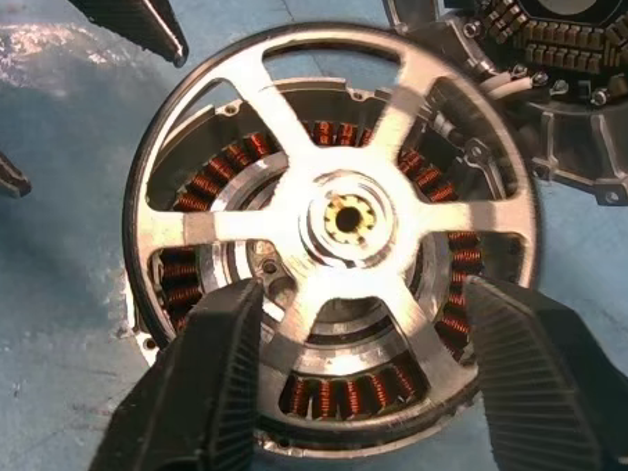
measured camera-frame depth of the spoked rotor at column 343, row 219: 4.3 inches
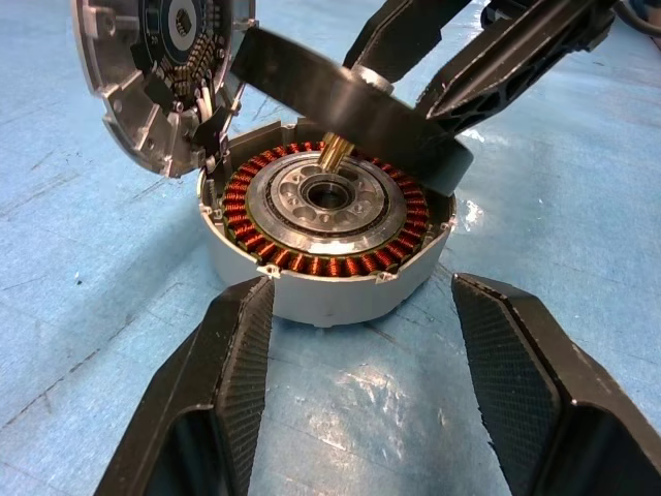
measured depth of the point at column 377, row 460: 4.6 inches
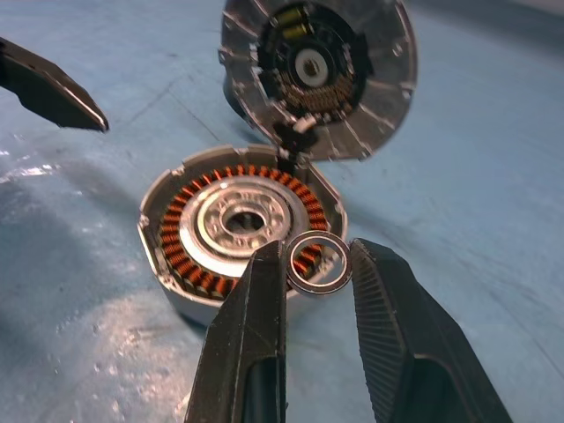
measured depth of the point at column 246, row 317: 2.6 inches
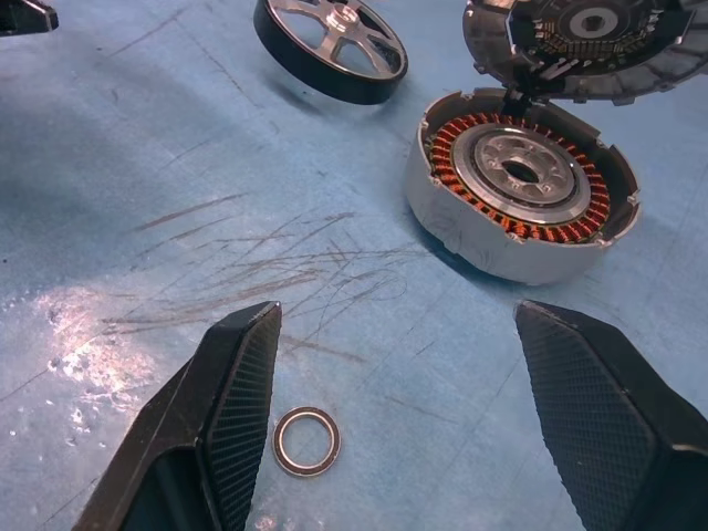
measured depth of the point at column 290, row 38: 8.1 inches
